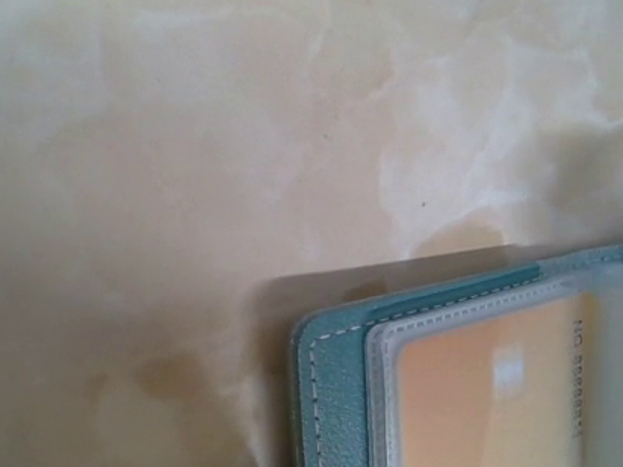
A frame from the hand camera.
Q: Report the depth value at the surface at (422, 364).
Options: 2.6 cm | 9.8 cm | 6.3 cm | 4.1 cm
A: 9.8 cm
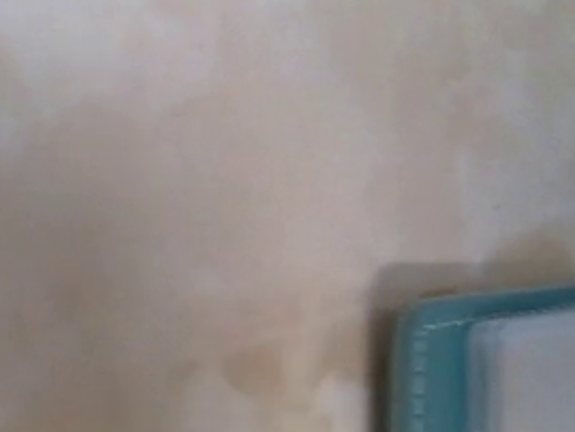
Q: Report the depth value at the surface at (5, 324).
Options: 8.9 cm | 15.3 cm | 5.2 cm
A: 8.9 cm
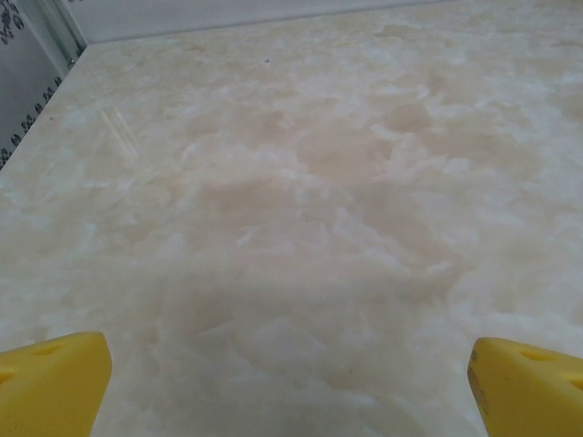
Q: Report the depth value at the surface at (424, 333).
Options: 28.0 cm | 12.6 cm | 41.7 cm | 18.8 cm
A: 18.8 cm
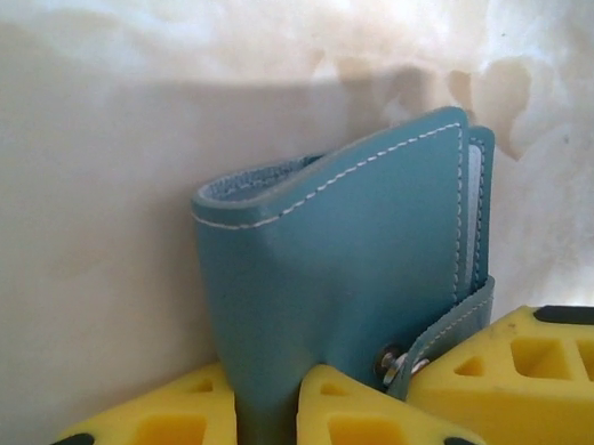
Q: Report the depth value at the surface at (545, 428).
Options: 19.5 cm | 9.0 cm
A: 9.0 cm
